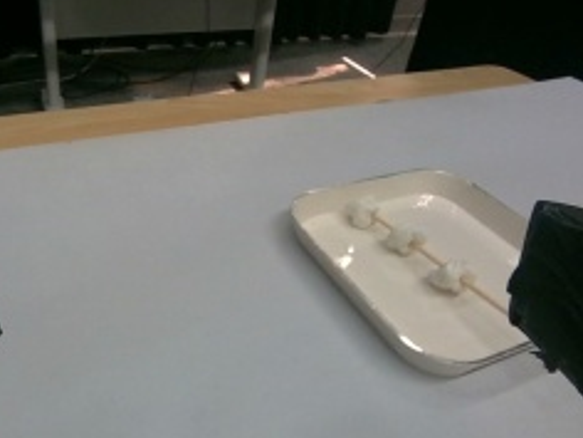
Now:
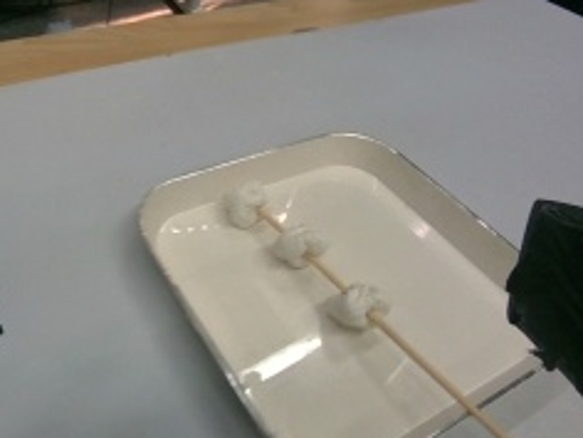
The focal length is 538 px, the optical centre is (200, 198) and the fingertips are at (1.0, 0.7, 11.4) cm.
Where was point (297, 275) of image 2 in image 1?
[405, 260]
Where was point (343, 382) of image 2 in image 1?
[444, 324]
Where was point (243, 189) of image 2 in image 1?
[362, 199]
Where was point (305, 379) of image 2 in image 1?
[416, 319]
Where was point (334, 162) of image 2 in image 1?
[424, 189]
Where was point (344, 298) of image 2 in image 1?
[443, 269]
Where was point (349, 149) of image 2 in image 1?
[436, 182]
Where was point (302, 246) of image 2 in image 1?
[409, 236]
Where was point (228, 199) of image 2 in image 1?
[350, 207]
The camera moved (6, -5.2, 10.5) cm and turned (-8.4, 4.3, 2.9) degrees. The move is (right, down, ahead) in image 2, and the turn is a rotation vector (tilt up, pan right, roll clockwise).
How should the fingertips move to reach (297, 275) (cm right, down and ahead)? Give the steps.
In image 1: (405, 260)
Lens distortion: small
With the camera's turn undone = (405, 260) rotated by (8.4, -4.3, -2.9) degrees = (360, 171)
Disparity in y = 171 − 275 = -104 px
Pixels from centre = 171 − 198 = -27 px
Depth = (focal length × move down − pixels from centre × move ahead) / disparity = (538 × (-5.2) − (-27) × 10.5) / (-104) = (-2797.6 − (-283.5)) / (-104) = -2514.1 / (-104) = 24.2 cm
Right of the camera = (x − centre x) × depth / focal length = (297 − 200) × 24.2 / 538 = 4.4 cm
Down from the camera = (y − centre y) × depth / focal length = (275 − 198) × 24.2 / 538 = 3.5 cm
Offset = (right, down, depth) − fingertips = (4.4, 3.5, 24.2) − (1.0, 0.7, 11.4) = (3.4, 2.8, 12.8) cm
Between the fingers? no
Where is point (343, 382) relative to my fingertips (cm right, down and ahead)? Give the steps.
In image 1: (444, 324)
Lens distortion: small
With the camera's turn undone = (444, 324) rotated by (8.4, -4.3, -2.9) degrees = (396, 230)
Disparity in y = 230 − 382 = -152 px
Pixels from centre = 230 − 198 = 32 px
Depth = (focal length × move down − pixels from centre × move ahead) / disparity = (538 × (-5.2) − 32 × 10.5) / (-152) = (-2797.6 − 336) / (-152) = -3133.6 / (-152) = 20.6 cm
Right of the camera = (x − centre x) × depth / focal length = (343 − 200) × 20.6 / 538 = 5.5 cm
Down from the camera = (y − centre y) × depth / focal length = (382 − 198) × 20.6 / 538 = 7.0 cm
Offset = (right, down, depth) − fingertips = (5.5, 7.0, 20.6) − (1.0, 0.7, 11.4) = (4.5, 6.3, 9.2) cm
Between the fingers? no
